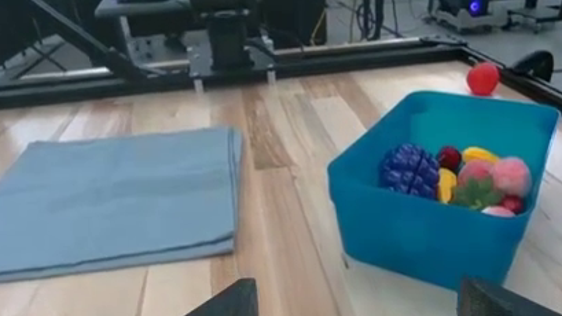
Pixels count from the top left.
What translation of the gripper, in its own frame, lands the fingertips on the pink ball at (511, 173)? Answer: right 13.5 cm; down 3.1 cm; forward 22.5 cm
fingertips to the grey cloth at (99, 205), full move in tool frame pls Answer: left 20.0 cm; down 7.2 cm; forward 27.0 cm
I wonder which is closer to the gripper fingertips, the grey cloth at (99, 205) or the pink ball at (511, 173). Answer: the pink ball
